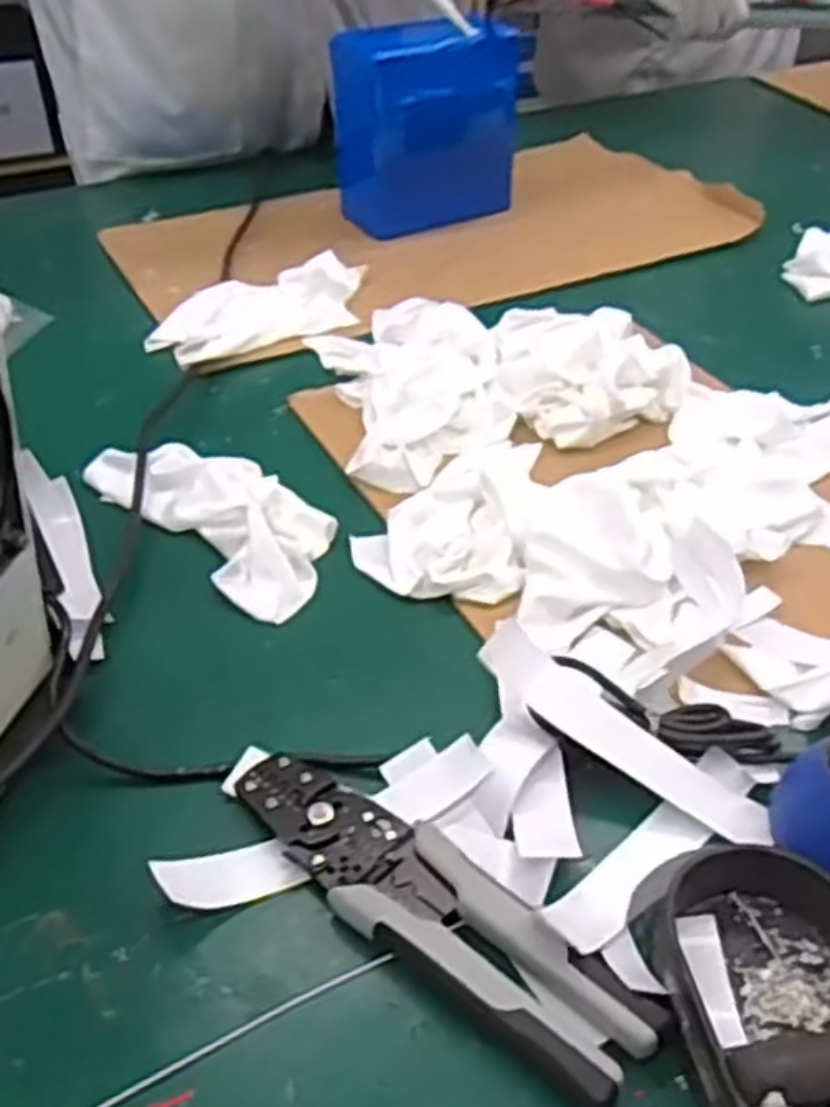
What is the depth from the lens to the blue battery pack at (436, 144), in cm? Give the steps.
Edges: (427, 20), (427, 232)
Physical size parallel to the image plane ≈ 18.0 cm
Apparent size = 232 - 20 = 212 px
Focal length ≈ 1050 px
Depth = focal length × physical size / apparent size = 1050 × 18.0 / 212 = 89.2 cm
